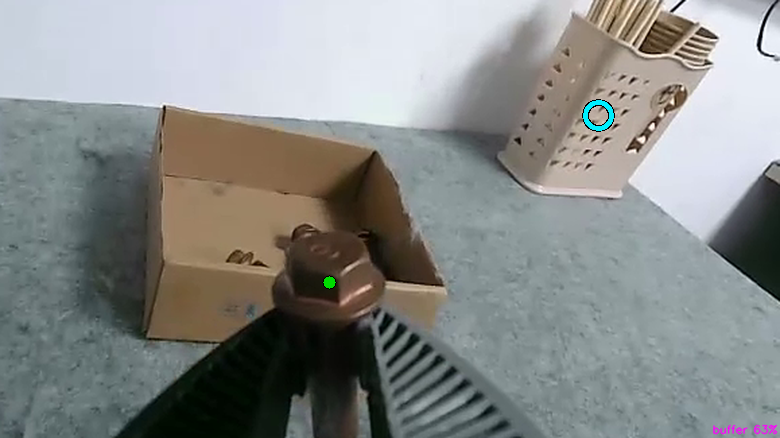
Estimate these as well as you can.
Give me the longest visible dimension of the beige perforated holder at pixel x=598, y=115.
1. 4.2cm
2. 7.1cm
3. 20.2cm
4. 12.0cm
3
